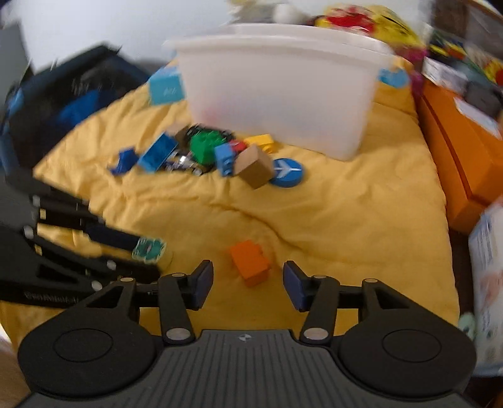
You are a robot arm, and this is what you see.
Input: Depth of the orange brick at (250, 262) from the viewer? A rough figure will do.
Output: Its depth is about 6 inches.
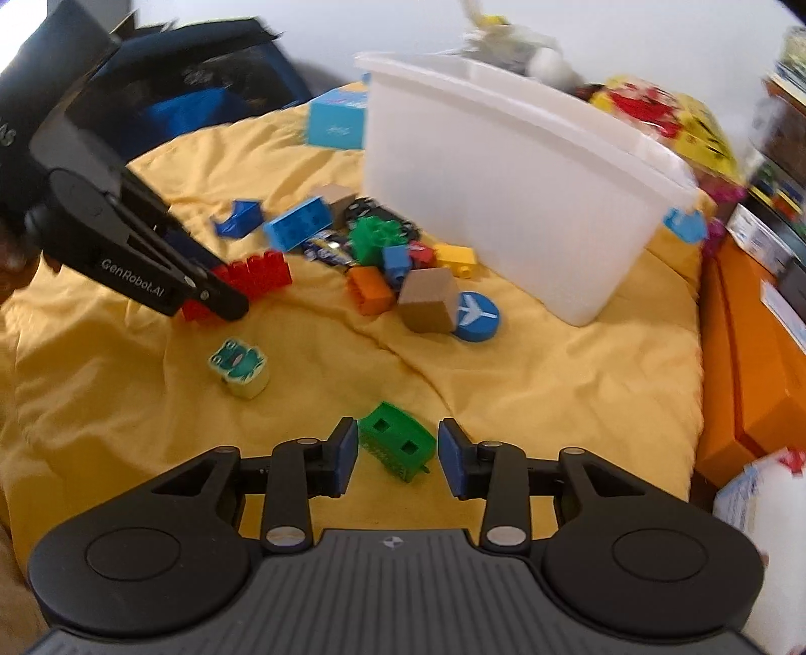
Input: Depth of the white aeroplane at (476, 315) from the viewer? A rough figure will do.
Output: Its depth is about 9 inches.
